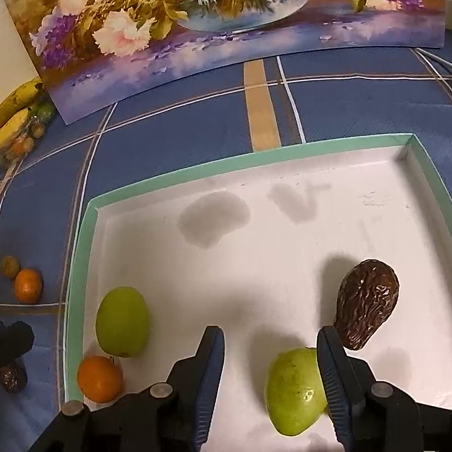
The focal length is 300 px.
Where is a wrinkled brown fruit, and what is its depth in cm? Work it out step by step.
Pixel: (367, 306)
Edge pixels: (340, 283), (385, 322)
Span in the image = √((385 - 340)² + (322 - 283)²) = 60 px
Actual span ≈ 3.6 cm
Distance = focal length × actual span / span in the image = 300 × 3.6 / 60 = 18.0 cm
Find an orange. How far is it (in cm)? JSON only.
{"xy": [99, 379], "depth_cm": 17.3}
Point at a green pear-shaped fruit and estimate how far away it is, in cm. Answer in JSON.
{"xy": [294, 391], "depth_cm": 14.5}
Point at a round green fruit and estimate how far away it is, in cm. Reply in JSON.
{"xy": [122, 321], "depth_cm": 17.9}
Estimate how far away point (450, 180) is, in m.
0.220
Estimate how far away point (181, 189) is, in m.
0.246
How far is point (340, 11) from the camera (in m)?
0.276
